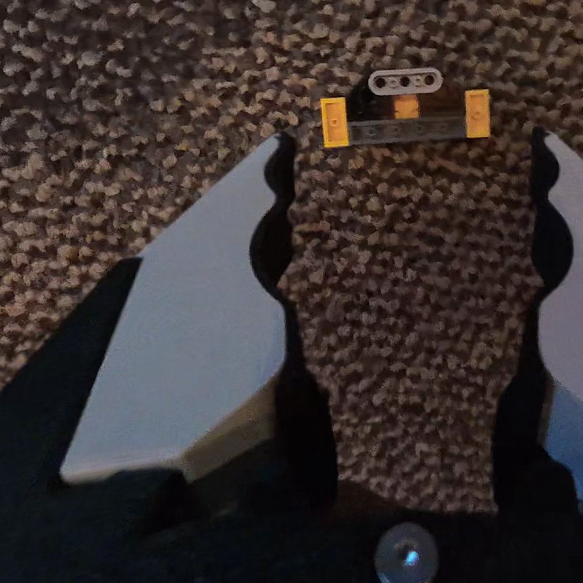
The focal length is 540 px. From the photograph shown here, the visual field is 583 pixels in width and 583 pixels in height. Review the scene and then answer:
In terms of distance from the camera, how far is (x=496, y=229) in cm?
17.8

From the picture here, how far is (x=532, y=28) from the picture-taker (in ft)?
0.49

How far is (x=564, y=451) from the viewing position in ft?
0.23

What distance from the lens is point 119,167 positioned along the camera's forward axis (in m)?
0.18

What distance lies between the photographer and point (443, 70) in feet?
0.52

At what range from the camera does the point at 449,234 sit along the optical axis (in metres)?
0.18

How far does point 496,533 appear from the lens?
0.176 ft
